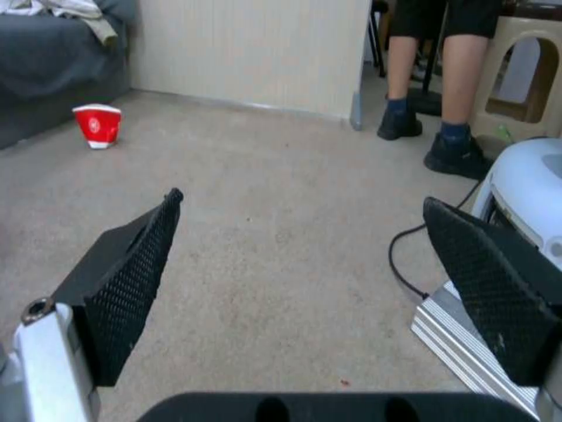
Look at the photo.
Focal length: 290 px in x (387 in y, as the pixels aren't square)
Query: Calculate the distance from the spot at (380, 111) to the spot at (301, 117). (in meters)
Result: 0.5 metres.
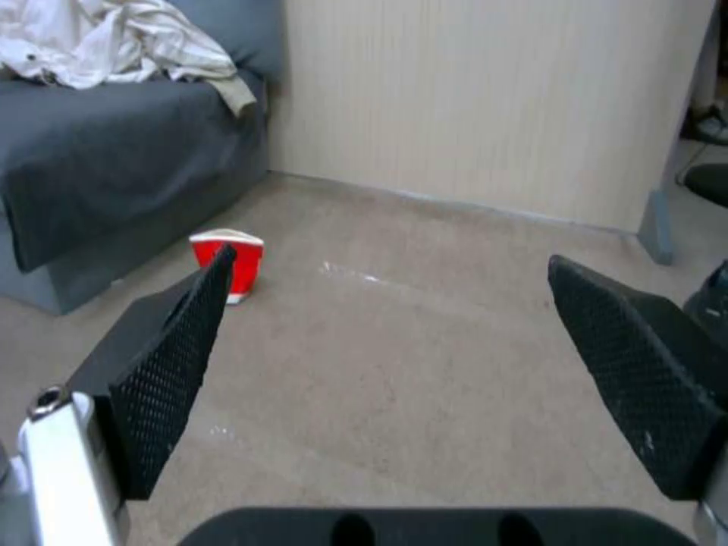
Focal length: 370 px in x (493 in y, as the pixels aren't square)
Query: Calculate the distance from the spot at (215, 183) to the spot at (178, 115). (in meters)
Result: 0.2 metres.
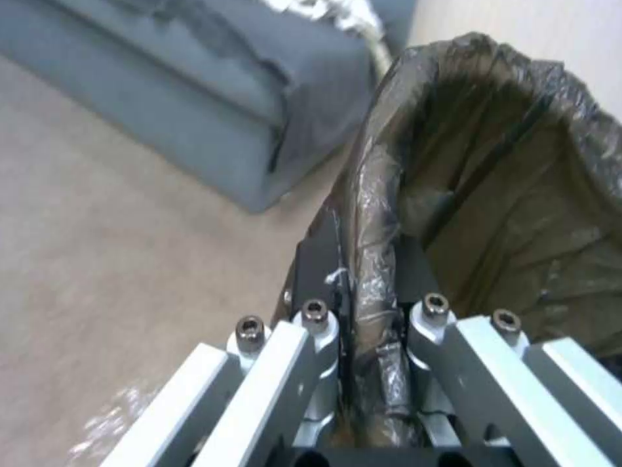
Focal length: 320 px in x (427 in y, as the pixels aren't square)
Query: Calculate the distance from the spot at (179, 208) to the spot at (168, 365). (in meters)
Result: 0.3 metres.
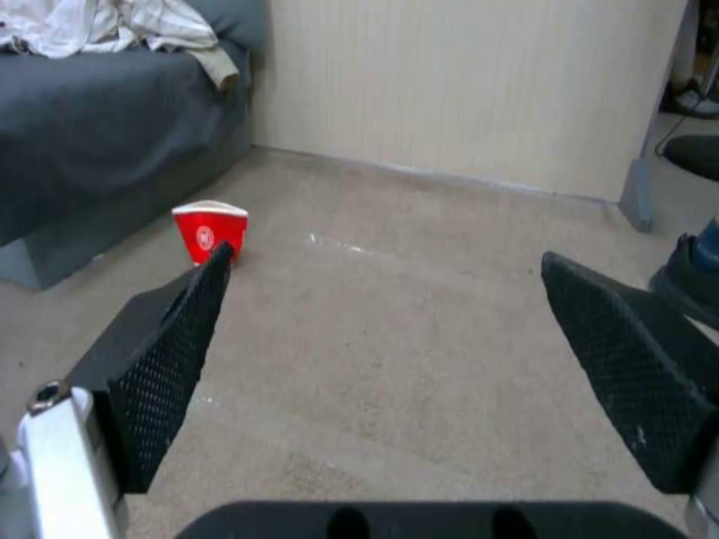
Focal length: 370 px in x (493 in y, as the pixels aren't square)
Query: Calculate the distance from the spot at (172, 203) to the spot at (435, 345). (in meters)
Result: 0.7 metres.
